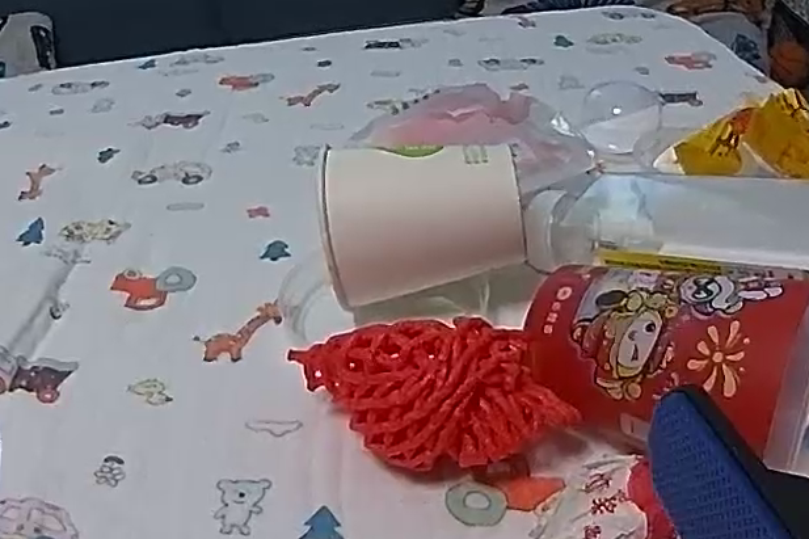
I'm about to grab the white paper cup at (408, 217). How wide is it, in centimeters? Around 5.8 cm, I'd say.
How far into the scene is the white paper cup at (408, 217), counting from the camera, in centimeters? I'd estimate 33.0 cm.
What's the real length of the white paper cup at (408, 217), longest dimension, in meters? Around 0.082 m, longest side.
